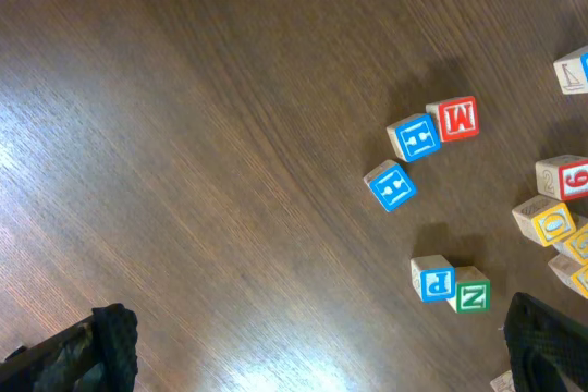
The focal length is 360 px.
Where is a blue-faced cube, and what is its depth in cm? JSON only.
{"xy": [390, 184], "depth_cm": 29.0}
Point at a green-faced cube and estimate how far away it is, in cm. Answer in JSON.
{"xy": [469, 301], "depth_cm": 31.4}
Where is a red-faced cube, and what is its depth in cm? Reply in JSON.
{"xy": [453, 112], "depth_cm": 27.6}
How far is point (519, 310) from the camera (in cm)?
8.3
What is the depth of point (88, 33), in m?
0.291
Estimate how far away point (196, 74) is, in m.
0.298
